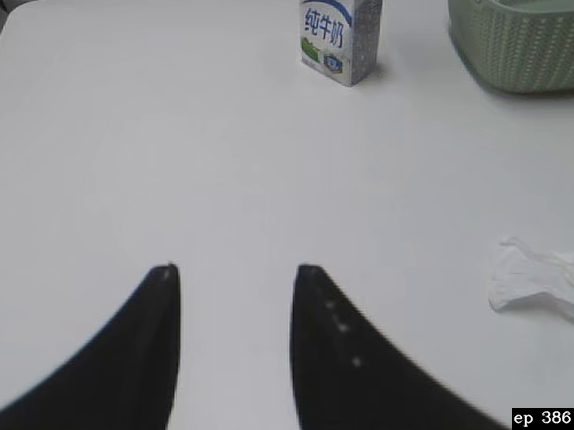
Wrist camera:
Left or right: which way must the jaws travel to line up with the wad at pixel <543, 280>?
Right.
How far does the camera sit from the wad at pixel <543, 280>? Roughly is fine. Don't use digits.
Fourteen inches.
